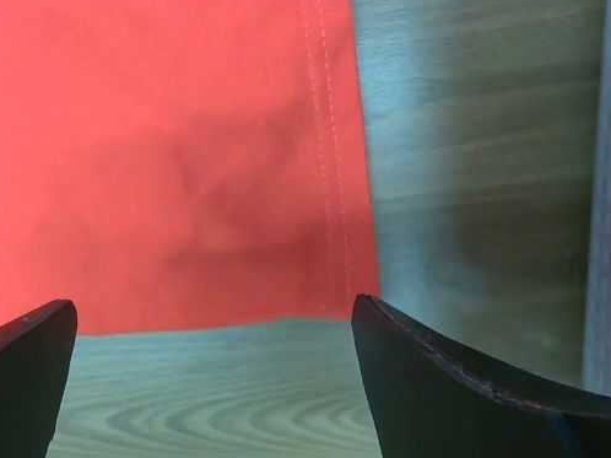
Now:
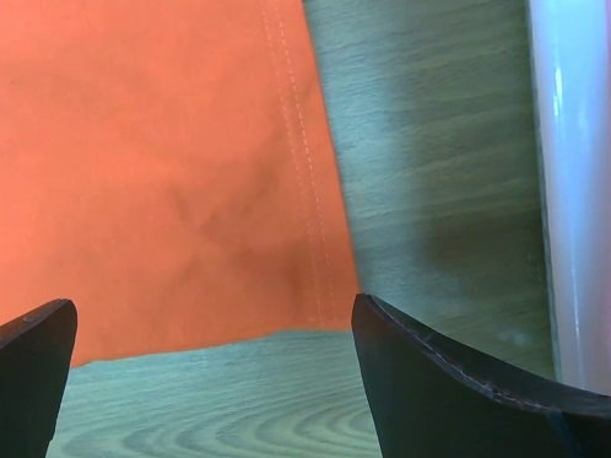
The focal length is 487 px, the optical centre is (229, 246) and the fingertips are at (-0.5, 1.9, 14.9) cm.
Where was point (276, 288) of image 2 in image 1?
[286, 270]
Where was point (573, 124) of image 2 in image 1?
out of view
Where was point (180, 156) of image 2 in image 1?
[188, 115]
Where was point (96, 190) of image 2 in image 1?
[90, 149]
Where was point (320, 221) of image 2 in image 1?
[341, 200]
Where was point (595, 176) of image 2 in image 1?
out of view
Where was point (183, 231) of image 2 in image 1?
[186, 201]
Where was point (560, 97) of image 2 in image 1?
out of view
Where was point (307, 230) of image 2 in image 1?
[325, 208]
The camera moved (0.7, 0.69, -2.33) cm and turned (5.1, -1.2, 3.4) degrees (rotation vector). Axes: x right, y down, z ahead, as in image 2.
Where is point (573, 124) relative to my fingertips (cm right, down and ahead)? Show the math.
In image 1: out of view, so can't triangulate
Estimated depth ≈ 16.6 cm
Right of the camera ≈ 11.9 cm
Down from the camera ≈ -4.2 cm
From the fingertips = (right, down, depth) − fingertips = (11.9, -4.2, 16.6) − (-0.5, 1.9, 14.9) = (12.4, -6.1, 1.7) cm
Between the fingers? no
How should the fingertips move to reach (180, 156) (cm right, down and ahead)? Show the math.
In image 1: (188, 115)
Lens distortion: small, but the parallax is too slight for a reliable depth
Estimated depth ≈ 22.3 cm
Right of the camera = (x − centre x) × depth / focal length = (180 − 229) × 22.3 / 487 = -2.2 cm
Down from the camera = (y − centre y) × depth / focal length = (156 − 246) × 22.3 / 487 = -4.1 cm
From the fingertips = (right, down, depth) − fingertips = (-2.2, -4.1, 22.3) − (-0.5, 1.9, 14.9) = (-1.7, -6.0, 7.4) cm
Between the fingers? no
